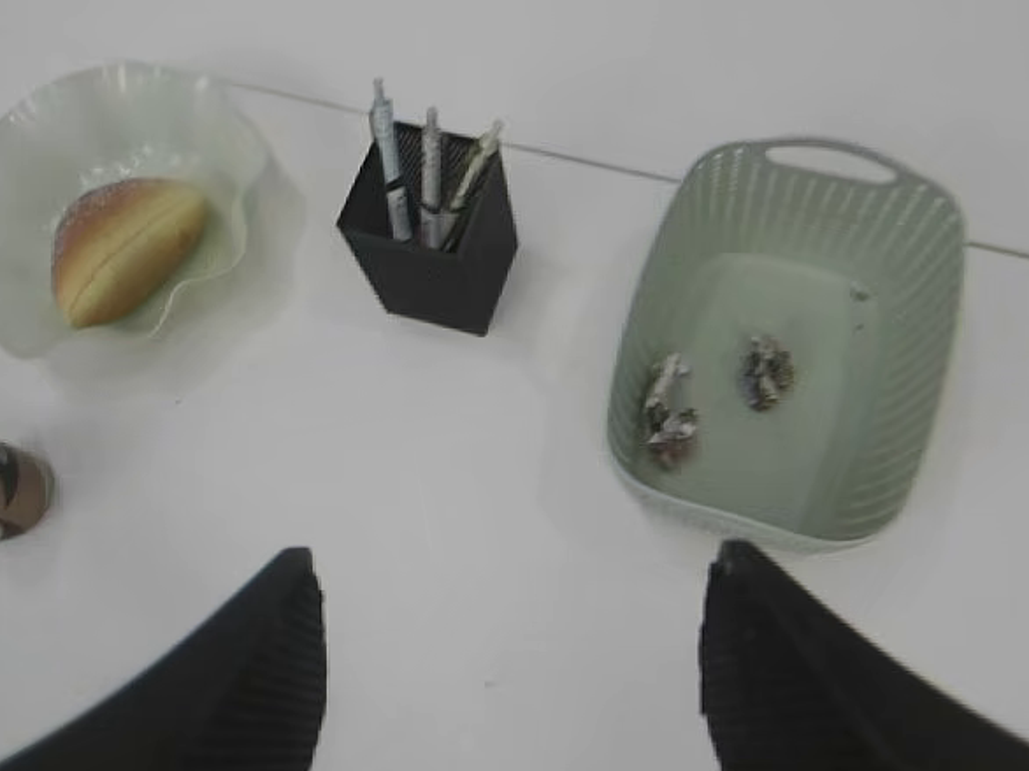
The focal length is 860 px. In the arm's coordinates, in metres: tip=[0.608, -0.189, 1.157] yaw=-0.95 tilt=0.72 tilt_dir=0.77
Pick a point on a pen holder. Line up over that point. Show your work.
Pen holder: pixel (452, 288)
Going straight down, the gripper lands at: (585, 624)
Error right in the picture ≈ -0.068 m
Error up in the picture ≈ 0.187 m
Picture right, in the arm's axes = (cos(yaw), sin(yaw)) = (cos(-0.95), sin(-0.95)) = (0.582, -0.813)
Picture up, in the arm's axes = (-sin(yaw), cos(yaw)) = (0.813, 0.582)
Move = error right × picture right + error up × picture up = -0.068 × (0.582, -0.813) + 0.187 × (0.813, 0.582) = (0.112, 0.164) m
New position = tip + move = (0.608, -0.189) + (0.112, 0.164) = (0.720, -0.025) m
Length of the move = √(0.112² + 0.164²) = 0.199 m
Lined up before the move (within 0.02 m)? 0.199 ≥ 0.02, so no
